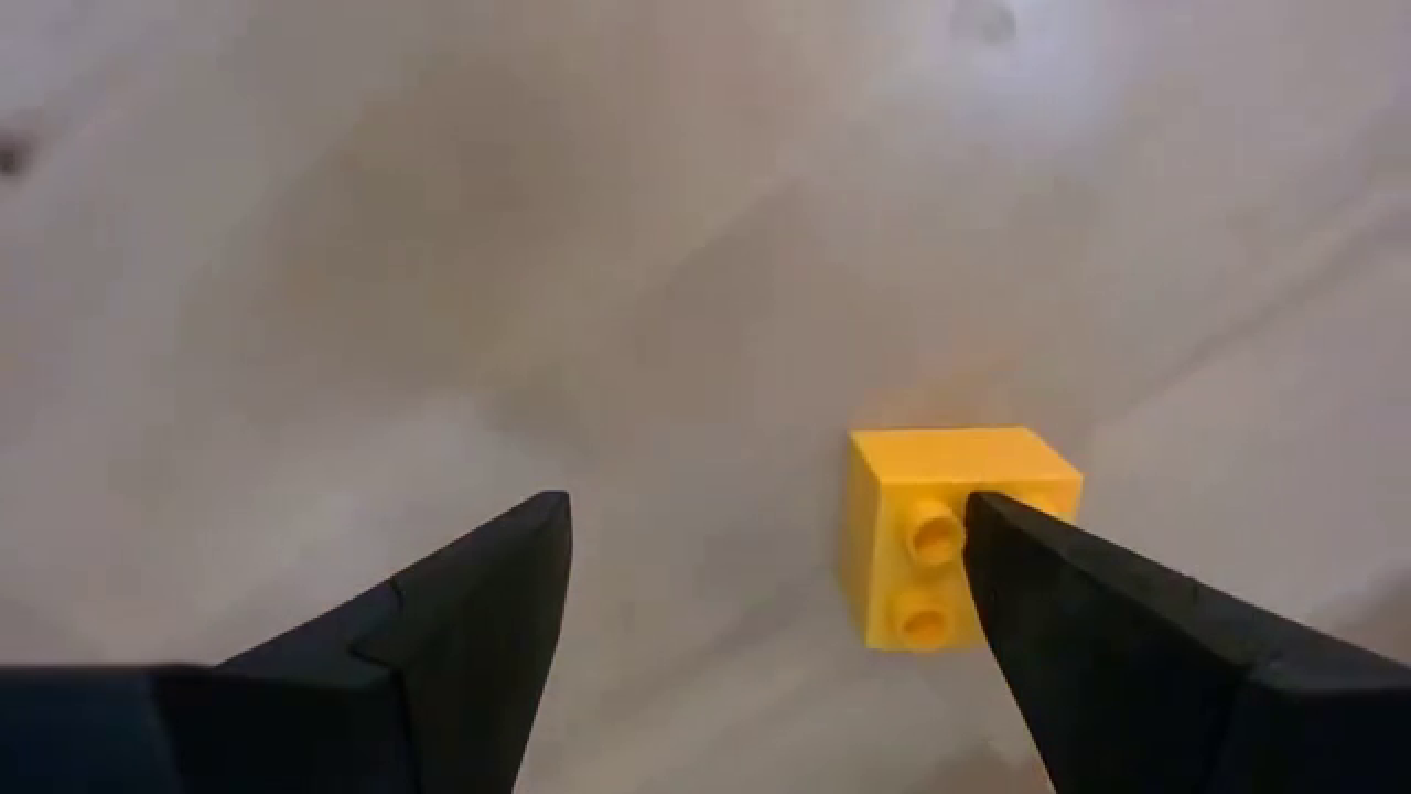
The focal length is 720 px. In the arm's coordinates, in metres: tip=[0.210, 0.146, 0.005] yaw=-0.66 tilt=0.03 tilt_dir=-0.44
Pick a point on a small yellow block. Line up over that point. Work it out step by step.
Small yellow block: at (949, 537)
Going straight down, the gripper lands at: (763, 474)
Gap right in the picture ≈ 0.027 m
Gap up in the picture ≈ -0.002 m
Picture right, in the arm's axes = (cos(yaw), sin(yaw)) = (cos(-0.66), sin(-0.66)) = (0.790, -0.613)
Picture up, in the arm's axes = (-sin(yaw), cos(yaw)) = (0.613, 0.790)
Move = gap right × picture right + gap up × picture up = 0.027 × (0.790, -0.613) + (-0.002) × (0.613, 0.790) = (0.020, -0.018) m
New position = tip + move = (0.210, 0.146) + (0.020, -0.018) = (0.230, 0.128) m
Distance to move = √(0.020² + (-0.018)²) = 0.027 m
Already lined up (within 0.02 m)? 0.027 ≥ 0.02, so no
